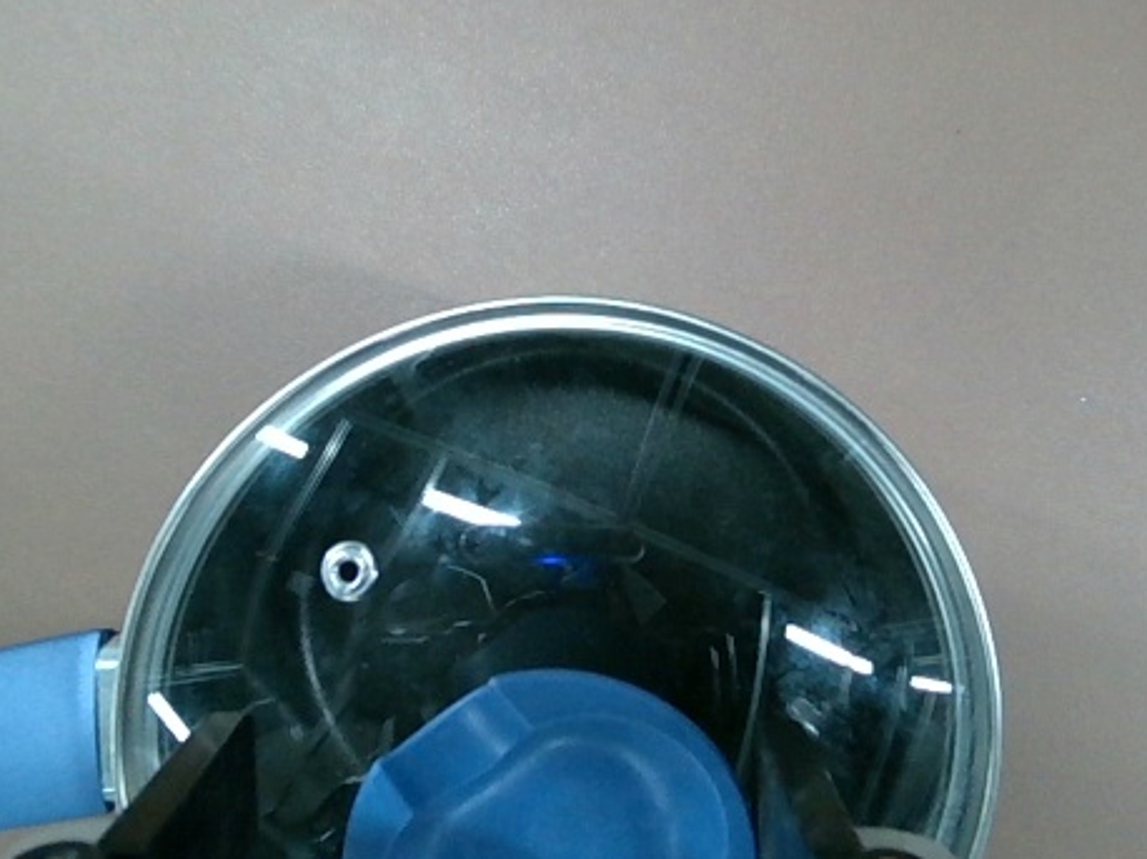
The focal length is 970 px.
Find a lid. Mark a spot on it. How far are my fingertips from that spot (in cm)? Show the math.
Where the fingertips would meet: pixel (502, 748), depth ~ 16.4 cm
Lid: pixel (574, 484), depth ~ 21.4 cm
Forward = object depth - fingertip depth = 21.4 - 16.4 = 5.0 cm
Right of the fingertips ~ 1.3 cm
Down from the fingertips ~ -4.0 cm
Distance = sqrt(forward**2 + right**2 + down**2) = sqrt(5.0**2 + 1.3**2 + (-4.0)**2) = 6.5 cm
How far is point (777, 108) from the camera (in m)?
0.272
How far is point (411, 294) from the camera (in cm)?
27.4
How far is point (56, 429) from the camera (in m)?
0.275
